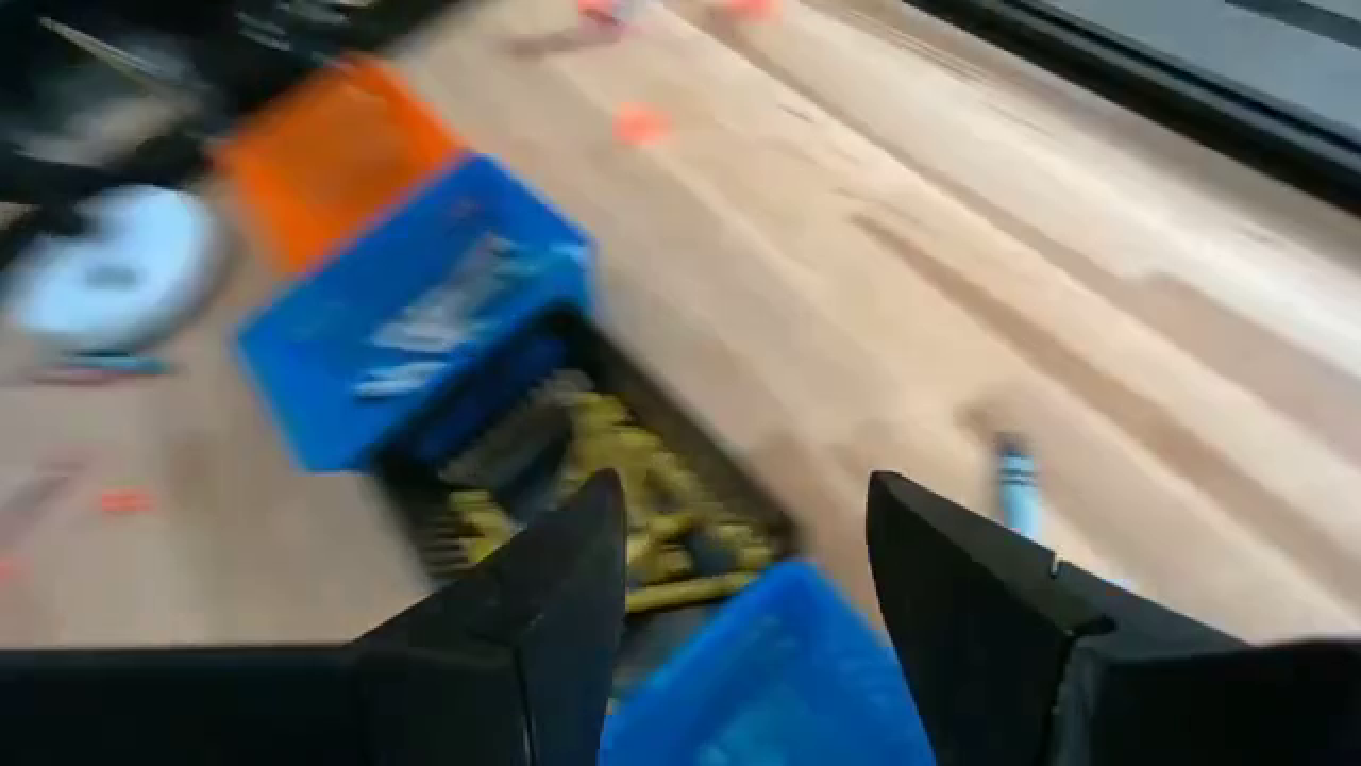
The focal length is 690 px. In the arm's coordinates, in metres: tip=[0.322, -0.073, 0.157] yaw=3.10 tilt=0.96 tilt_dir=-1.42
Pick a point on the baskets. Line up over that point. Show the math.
Baskets: pixel (798, 677)
Going straight down, the gripper lands at: (840, 661)
Gap right in the image ≈ -0.017 m
Gap up in the image ≈ 0.001 m
Image right, in the arm's axes = (cos(yaw), sin(yaw)) = (cos(3.10), sin(3.10)) = (-0.999, 0.042)
Image up, in the arm's axes = (-sin(yaw), cos(yaw)) = (-0.042, -0.999)
Move = gap right × image right + gap up × image up = -0.017 × (-0.999, 0.042) + 0.001 × (-0.042, -0.999) = (0.017, -0.002) m
Target = tip + move = (0.322, -0.073) + (0.017, -0.002) = (0.339, -0.075) m
Distance to move = √(0.017² + (-0.002)²) = 0.017 m
Lined up before the move (within 0.02 m)? 0.017 < 0.02, so yes
